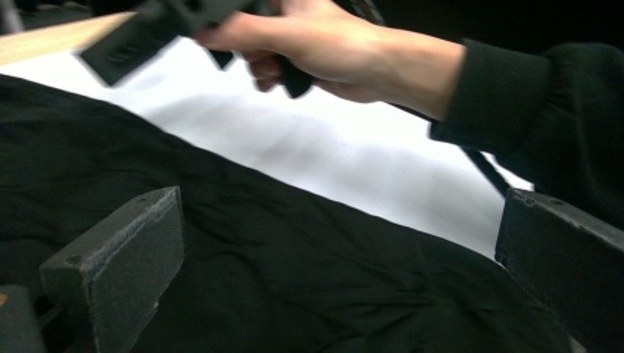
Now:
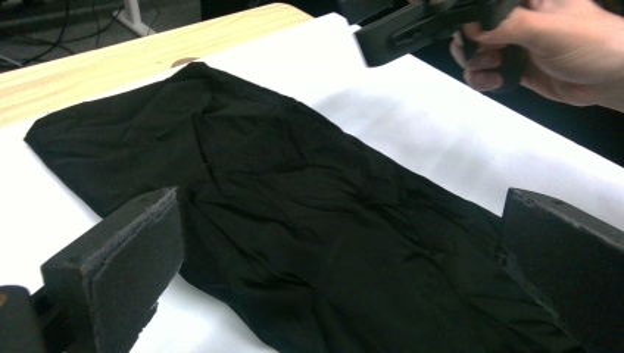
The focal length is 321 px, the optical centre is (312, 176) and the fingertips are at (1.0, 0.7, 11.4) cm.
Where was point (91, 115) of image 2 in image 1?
out of view
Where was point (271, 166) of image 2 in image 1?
[51, 177]
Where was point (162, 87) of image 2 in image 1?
out of view
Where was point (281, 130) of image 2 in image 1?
[71, 134]
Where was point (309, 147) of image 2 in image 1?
[107, 151]
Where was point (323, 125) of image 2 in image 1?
[127, 126]
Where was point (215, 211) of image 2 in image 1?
out of view
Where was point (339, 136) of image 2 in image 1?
[148, 135]
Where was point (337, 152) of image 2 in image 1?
[145, 153]
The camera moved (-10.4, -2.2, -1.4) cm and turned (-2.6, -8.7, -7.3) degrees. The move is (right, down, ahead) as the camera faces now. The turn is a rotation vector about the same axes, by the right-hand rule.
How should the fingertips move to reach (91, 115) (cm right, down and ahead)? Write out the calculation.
In image 1: out of view, so can't triangulate
Depth: about 23.6 cm
Right of the camera: about -16.4 cm
Down from the camera: about -4.6 cm
From the fingertips = (right, down, depth) - fingertips = (-16.4, -4.6, 23.6) - (1.0, 0.7, 11.4) = (-17.4, -5.3, 12.2) cm
Would the fingertips close on that exact spot? no
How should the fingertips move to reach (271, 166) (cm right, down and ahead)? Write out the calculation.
In image 1: (51, 177)
Lens distortion: small
Without the rotation = (51, 177) rotated by (2.6, 8.7, 7.3) degrees = (125, 136)
Disparity in x = 125 - 271 = -146 px
Pixels from centre = 125 - 312 = -187 px
Depth = (focal length * move right - pixels from centre * move ahead) / disparity = (321 * (-10.4) - (-187) * (-1.4)) / (-146) = (-3338.4 - 261.8) / (-146) = -3600.2 / (-146) = 24.7 cm
Right of the camera = (x - centre x) * depth / focal length = (271 - 312) * 24.7 / 321 = -3.2 cm
Down from the camera = (y - centre y) * depth / focal length = (166 - 176) * 24.7 / 321 = -0.8 cm
From the fingertips = (right, down, depth) - fingertips = (-3.2, -0.8, 24.7) - (1.0, 0.7, 11.4) = (-4.2, -1.5, 13.3) cm
Would the fingertips close on that exact spot? no
